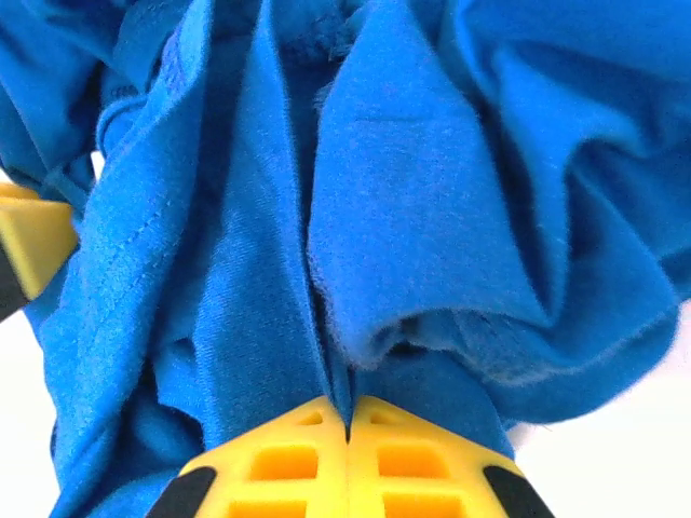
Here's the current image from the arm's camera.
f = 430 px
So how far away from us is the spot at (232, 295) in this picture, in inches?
About 3.3 inches from the camera.
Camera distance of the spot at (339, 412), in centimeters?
Depth: 8.1 centimeters.
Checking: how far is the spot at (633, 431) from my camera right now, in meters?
Estimated at 0.114 meters.
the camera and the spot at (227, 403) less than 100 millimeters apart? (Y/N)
Y
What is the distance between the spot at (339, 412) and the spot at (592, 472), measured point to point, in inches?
Just about 3.4 inches.
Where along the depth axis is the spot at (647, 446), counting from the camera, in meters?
The camera is 0.113 meters from the spot at (647, 446).
